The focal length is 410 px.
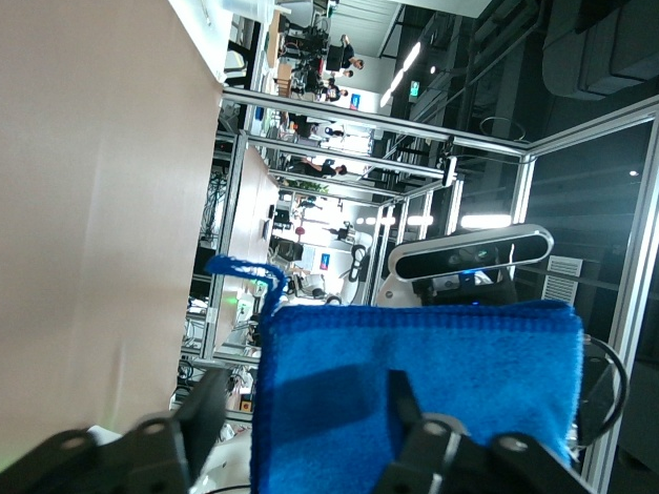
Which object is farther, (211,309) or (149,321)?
(211,309)

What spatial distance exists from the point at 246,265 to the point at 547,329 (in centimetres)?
12.4

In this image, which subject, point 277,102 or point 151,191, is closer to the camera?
point 151,191

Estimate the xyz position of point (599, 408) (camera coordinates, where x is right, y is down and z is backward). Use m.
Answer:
(0.209, 0.125, -0.311)

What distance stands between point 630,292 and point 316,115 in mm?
1066

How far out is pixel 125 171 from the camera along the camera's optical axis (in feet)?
2.729

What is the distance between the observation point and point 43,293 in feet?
2.052

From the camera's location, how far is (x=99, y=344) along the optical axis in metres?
0.839

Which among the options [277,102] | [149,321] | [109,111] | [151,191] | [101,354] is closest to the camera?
[109,111]

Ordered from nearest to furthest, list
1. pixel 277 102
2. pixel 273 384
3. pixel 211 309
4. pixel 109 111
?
1. pixel 273 384
2. pixel 109 111
3. pixel 277 102
4. pixel 211 309

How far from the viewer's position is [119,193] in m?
0.821

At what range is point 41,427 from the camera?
2.222ft

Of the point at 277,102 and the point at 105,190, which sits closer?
the point at 105,190

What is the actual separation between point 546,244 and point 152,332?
1.140m

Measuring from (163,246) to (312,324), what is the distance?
108.4cm

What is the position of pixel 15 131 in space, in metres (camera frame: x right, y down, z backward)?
(-0.398, -0.146, -0.514)

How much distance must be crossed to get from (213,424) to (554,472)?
0.106m

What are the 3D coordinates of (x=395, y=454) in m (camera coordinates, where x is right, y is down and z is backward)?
(0.022, 0.070, -0.137)

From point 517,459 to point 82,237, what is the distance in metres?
0.777

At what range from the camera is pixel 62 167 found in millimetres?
622

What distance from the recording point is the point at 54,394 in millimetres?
702

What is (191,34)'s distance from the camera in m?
1.069

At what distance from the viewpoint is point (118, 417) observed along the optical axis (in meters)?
1.008
